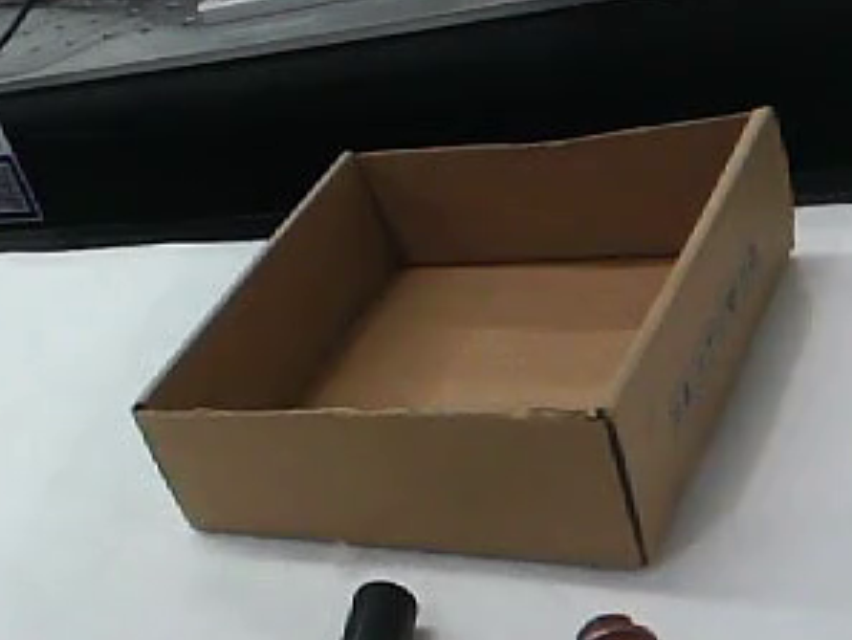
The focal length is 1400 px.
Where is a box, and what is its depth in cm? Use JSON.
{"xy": [474, 357], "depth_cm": 46.4}
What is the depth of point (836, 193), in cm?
47.5
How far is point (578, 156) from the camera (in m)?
0.457
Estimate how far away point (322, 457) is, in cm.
38.9
